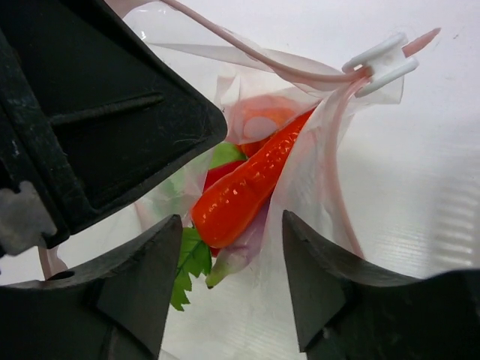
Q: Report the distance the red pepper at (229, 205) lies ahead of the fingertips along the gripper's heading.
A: ~4.4 cm.
